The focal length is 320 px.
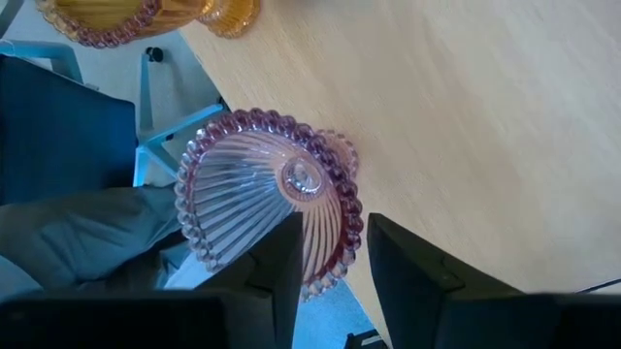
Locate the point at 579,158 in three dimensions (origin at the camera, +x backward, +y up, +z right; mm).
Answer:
(-146, 7, 126)

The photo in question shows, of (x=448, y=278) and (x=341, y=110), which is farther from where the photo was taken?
(x=341, y=110)

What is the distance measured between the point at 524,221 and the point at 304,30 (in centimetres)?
15.3

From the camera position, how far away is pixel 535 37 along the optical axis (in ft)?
0.461

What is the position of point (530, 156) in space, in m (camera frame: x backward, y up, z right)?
(-0.152, 0.008, 0.107)

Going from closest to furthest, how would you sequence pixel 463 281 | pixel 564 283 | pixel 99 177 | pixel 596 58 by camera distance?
1. pixel 463 281
2. pixel 596 58
3. pixel 564 283
4. pixel 99 177

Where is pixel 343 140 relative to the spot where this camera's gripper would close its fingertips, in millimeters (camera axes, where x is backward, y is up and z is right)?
(-67, 37, 8)

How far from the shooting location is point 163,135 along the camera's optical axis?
128.8 centimetres

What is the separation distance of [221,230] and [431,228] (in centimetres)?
11.4

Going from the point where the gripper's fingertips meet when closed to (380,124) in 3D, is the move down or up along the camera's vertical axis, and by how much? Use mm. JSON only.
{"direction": "up", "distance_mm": 45}

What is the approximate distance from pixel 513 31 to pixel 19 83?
3.927 feet

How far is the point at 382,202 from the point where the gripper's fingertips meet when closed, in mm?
78

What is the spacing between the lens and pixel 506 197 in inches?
6.26

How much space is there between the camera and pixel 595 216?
14.9 cm

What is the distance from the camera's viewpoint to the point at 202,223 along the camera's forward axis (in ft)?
0.408

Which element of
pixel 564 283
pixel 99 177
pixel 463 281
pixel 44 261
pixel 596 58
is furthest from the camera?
pixel 99 177

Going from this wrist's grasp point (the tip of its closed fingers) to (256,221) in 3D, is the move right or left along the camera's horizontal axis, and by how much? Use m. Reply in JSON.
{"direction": "left", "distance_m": 0.032}

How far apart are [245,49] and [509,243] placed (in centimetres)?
18.2

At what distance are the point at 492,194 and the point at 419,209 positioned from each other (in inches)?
1.45

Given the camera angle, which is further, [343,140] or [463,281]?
[343,140]

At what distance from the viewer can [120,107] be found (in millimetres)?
856

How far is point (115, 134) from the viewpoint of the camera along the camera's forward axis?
0.873 m

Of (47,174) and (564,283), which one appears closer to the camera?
(564,283)

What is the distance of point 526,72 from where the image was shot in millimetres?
144

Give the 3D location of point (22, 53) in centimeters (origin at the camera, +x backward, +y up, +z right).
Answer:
(-82.9, 31.9, -75.9)

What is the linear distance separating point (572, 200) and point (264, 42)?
18.0 centimetres

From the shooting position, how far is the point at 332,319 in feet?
3.994
